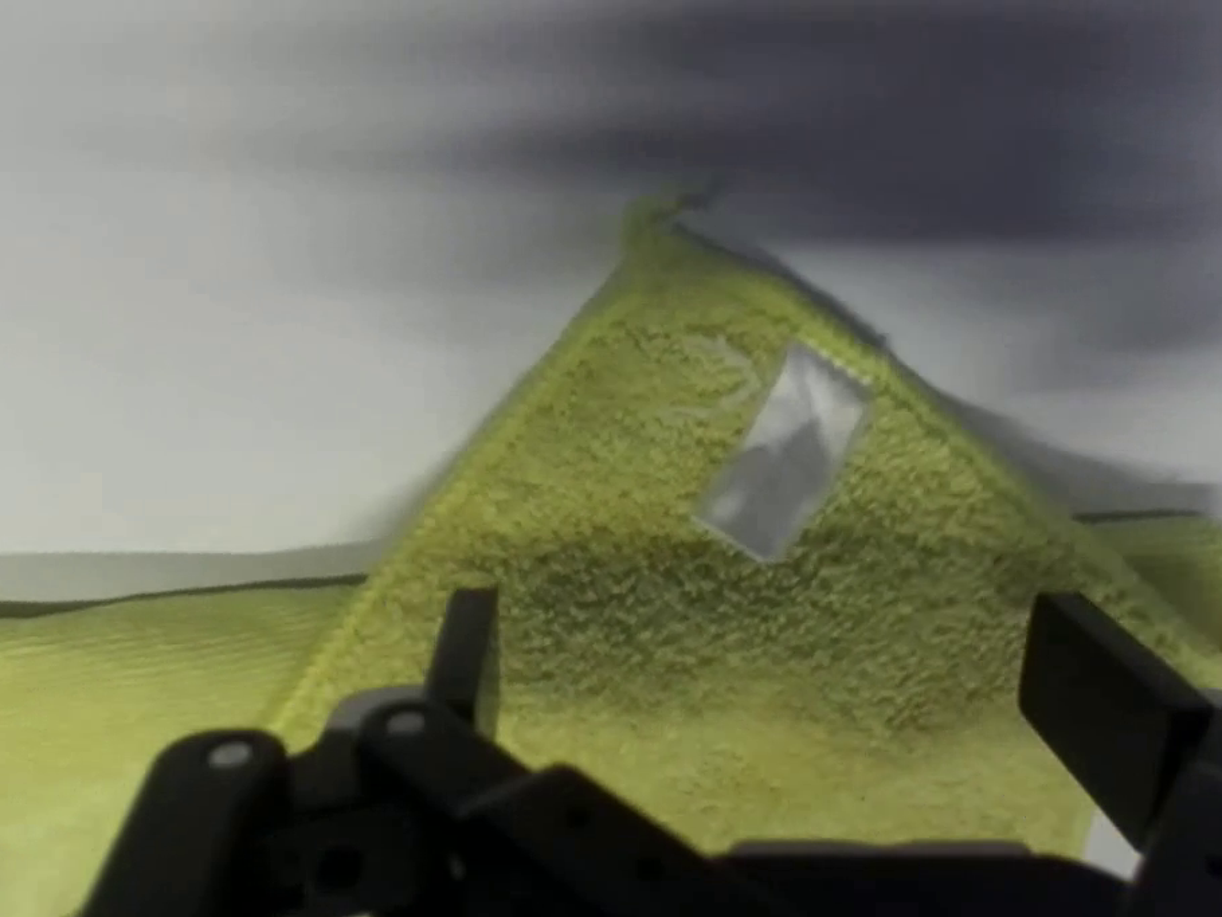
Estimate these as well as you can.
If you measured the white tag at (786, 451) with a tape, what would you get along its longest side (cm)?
3.9 centimetres
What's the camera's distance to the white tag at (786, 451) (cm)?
18.3 centimetres
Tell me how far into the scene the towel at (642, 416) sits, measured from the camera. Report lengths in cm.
18.2 centimetres
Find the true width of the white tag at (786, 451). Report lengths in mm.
19 millimetres
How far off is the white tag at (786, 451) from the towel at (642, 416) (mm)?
27 millimetres
